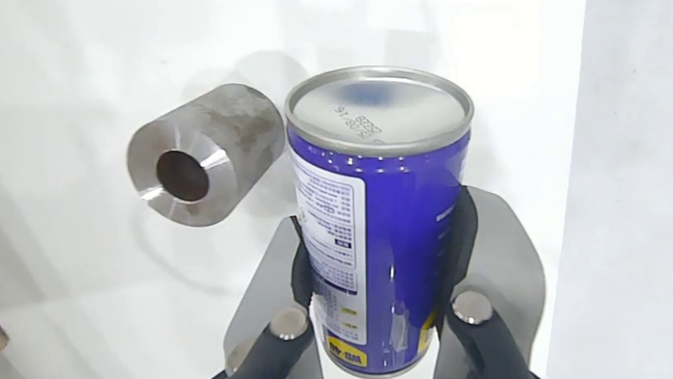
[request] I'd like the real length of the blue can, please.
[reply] It comes to about 3.4 inches.
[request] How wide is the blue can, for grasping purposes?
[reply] Maybe 1.5 inches.
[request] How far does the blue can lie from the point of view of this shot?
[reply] 3.4 inches from the camera.
